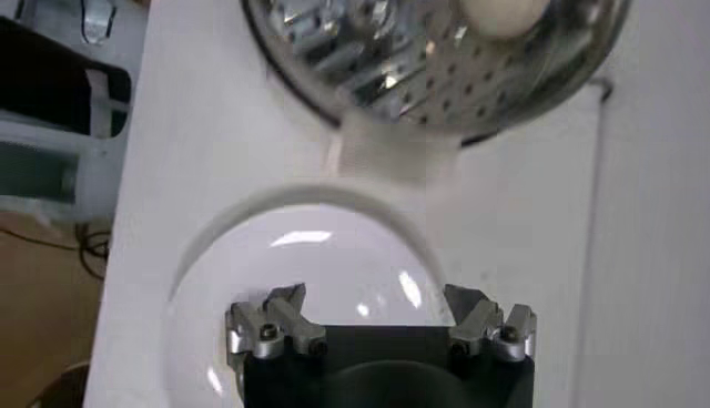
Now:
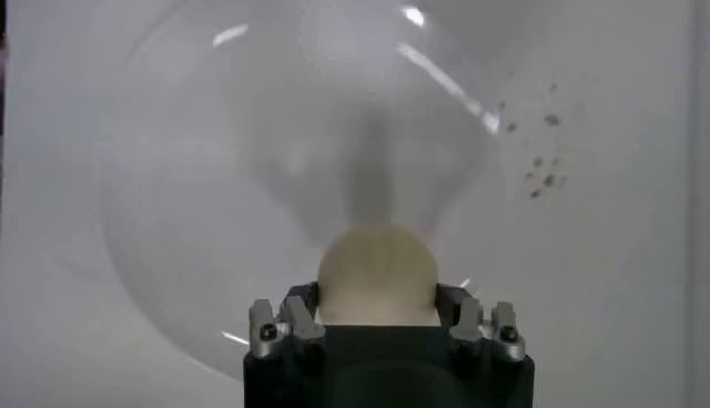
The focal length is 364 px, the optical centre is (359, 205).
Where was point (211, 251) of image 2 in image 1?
[232, 381]
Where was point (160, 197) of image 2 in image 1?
[202, 344]
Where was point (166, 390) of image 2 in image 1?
out of view
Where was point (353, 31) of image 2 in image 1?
[345, 240]
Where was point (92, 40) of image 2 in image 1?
[169, 232]
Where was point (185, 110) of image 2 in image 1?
[226, 285]
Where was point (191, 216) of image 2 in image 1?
[221, 357]
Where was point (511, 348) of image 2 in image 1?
on the gripper
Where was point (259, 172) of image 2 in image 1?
hidden
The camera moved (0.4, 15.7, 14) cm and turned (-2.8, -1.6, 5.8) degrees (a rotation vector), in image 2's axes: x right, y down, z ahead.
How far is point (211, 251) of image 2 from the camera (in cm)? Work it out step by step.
In image 1: (232, 381)
Lens distortion: small
Without the rotation = (232, 381) rotated by (2.8, 1.6, -5.8) degrees = (263, 369)
Shift in y = 369 - 251 = 118 px
Pixels from centre = 369 - 205 = 164 px
Depth = (focal length * move down - pixels from centre * move ahead) / shift = (364 * 15.7 - 164 * 14) / 118 = (5714.8 - 2296) / 118 = 3418.8 / 118 = 29.0 cm
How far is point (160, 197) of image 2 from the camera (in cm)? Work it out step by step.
In image 1: (202, 344)
Lens distortion: small
Without the rotation = (202, 344) rotated by (2.8, 1.6, -5.8) degrees = (230, 337)
Shift in y = 337 - 197 = 140 px
Pixels from centre = 337 - 205 = 132 px
Depth = (focal length * move down - pixels from centre * move ahead) / shift = (364 * 15.7 - 132 * 14) / 140 = (5714.8 - 1848) / 140 = 3866.8 / 140 = 27.6 cm
